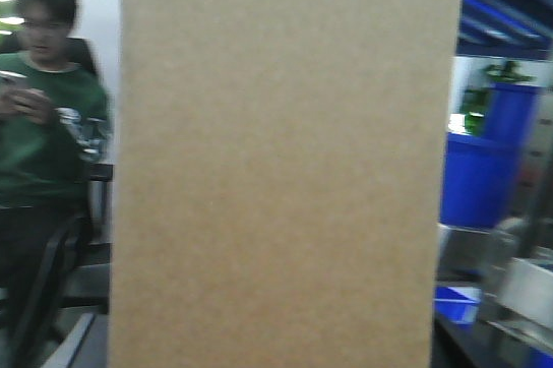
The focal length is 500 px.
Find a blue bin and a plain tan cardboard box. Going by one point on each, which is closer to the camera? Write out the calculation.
Blue bin: at (480, 164), depth ≈ 95.4 cm
Plain tan cardboard box: at (284, 113), depth ≈ 7.4 cm
Compare the depths: 7.4 < 95.4
Closer to the camera: plain tan cardboard box
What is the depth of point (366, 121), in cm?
7.5
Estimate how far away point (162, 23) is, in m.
0.074
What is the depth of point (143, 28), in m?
0.074
